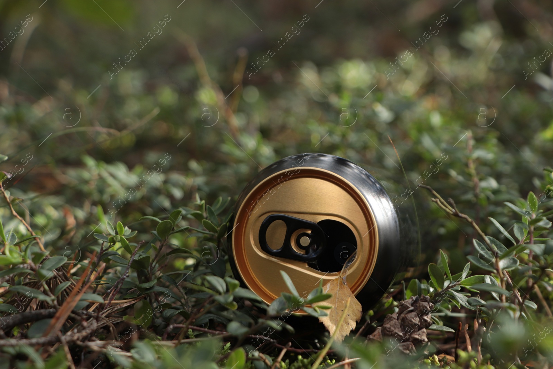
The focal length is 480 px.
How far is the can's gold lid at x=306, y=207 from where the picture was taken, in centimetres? approximately 17.5 centimetres
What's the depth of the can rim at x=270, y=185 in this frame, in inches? approximately 7.1 inches
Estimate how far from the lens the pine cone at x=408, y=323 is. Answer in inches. approximately 6.7 inches
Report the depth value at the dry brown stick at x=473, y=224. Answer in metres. approximately 0.180 metres
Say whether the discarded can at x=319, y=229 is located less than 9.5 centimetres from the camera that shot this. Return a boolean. false
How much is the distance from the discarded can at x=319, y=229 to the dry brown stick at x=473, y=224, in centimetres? approximately 5.9 centimetres
